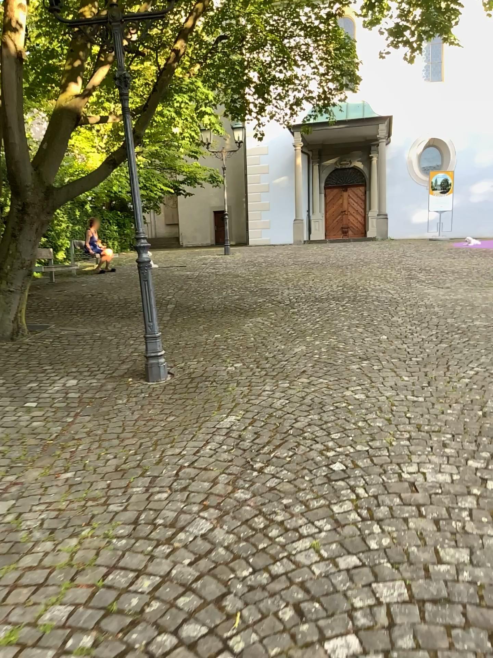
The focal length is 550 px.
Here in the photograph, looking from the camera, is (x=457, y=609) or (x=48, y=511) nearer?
(x=457, y=609)

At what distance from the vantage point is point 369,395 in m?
3.61

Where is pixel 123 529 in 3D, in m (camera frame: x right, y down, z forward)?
(-0.51, 0.87, 2.29)

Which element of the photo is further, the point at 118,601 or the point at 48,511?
the point at 48,511

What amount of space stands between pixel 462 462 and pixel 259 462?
98cm

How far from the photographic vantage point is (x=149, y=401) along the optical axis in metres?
4.12

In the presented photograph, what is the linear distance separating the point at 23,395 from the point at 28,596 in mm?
2827

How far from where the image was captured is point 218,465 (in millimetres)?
2818

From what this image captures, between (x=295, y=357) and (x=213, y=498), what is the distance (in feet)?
7.73

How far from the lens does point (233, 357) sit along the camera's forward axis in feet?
16.1

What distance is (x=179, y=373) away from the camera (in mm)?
4695

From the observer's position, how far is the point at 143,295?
173 inches

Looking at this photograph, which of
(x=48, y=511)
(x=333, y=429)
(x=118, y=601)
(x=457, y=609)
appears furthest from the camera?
(x=333, y=429)

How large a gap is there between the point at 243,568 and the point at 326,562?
0.96 ft

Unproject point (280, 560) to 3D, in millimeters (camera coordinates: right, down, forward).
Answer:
(124, 857, 1963)

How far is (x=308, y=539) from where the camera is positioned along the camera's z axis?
207 centimetres

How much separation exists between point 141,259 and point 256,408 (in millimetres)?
1702

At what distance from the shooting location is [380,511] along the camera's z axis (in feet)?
7.30

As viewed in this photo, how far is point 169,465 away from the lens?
2898 mm

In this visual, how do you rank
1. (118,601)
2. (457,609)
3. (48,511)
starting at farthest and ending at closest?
(48,511) > (118,601) > (457,609)

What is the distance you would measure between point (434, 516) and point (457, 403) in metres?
1.34

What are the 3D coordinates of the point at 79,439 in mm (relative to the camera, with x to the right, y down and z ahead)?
(-1055, 748, 3471)
